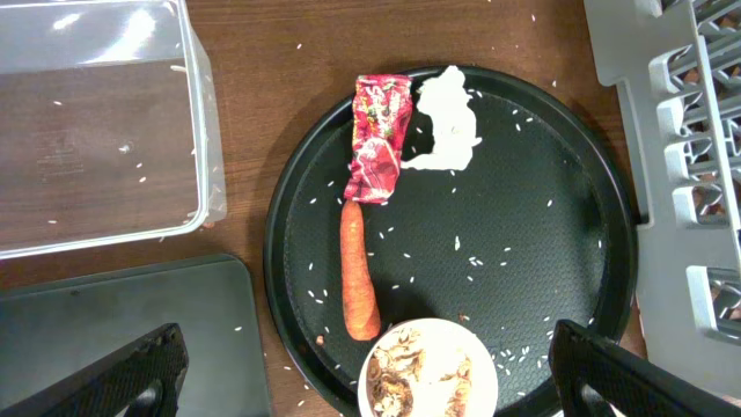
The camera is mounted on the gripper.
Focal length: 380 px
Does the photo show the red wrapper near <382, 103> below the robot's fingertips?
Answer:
no
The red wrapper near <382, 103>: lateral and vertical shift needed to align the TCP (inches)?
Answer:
right: 0.4 and up: 0.2
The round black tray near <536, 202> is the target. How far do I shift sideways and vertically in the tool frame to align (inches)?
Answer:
right: 6.7 and down: 3.6
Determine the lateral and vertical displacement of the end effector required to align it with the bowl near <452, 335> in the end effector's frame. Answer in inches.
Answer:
right: 2.9 and down: 7.3
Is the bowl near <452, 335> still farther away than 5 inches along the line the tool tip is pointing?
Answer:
yes
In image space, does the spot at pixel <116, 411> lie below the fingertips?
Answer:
yes
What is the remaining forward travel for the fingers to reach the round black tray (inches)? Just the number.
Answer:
10.9
